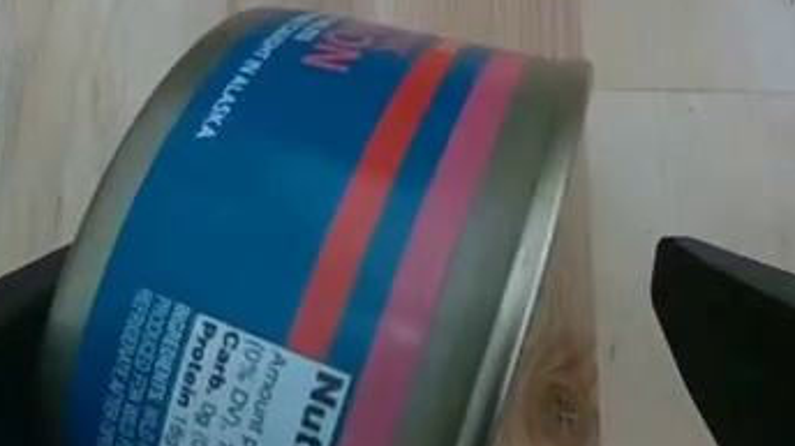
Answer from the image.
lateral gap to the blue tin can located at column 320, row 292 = Left by 1.0 cm.
